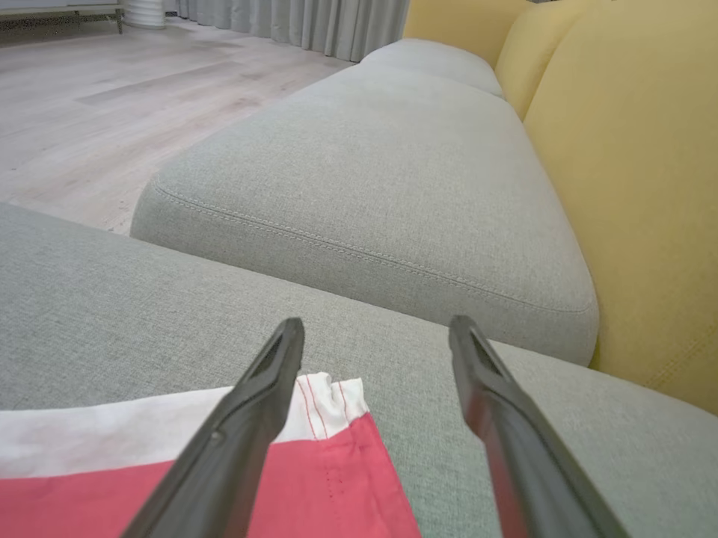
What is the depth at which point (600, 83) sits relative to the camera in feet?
2.333

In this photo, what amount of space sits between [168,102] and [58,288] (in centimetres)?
170.1

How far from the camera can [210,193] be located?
1.342 feet

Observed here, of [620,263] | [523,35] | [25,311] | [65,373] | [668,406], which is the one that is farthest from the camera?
[523,35]

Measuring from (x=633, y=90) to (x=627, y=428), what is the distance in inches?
23.00

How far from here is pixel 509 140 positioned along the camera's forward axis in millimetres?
775

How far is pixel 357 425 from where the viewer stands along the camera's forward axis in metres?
0.173

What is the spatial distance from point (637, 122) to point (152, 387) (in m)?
0.664

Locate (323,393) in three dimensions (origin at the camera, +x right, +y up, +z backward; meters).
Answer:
(-0.018, -0.063, -0.183)

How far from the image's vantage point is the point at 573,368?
27.8 cm

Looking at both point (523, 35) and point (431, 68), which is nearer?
point (431, 68)

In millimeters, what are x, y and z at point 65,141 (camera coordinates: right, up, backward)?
(-916, 398, -1184)

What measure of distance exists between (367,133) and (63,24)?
9.591 feet

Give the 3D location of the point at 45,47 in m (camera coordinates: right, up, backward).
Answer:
(-1.607, 1.140, -1.946)

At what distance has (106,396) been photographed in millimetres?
161

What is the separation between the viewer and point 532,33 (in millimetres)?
1461

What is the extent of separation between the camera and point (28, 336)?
17.8 centimetres

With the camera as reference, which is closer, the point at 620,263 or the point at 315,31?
the point at 620,263

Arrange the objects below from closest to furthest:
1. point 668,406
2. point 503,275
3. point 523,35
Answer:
1. point 668,406
2. point 503,275
3. point 523,35

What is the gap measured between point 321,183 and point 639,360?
0.401 metres

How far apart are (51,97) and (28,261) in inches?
66.10

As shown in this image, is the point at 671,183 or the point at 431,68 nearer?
the point at 671,183

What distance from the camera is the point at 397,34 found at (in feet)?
10.003
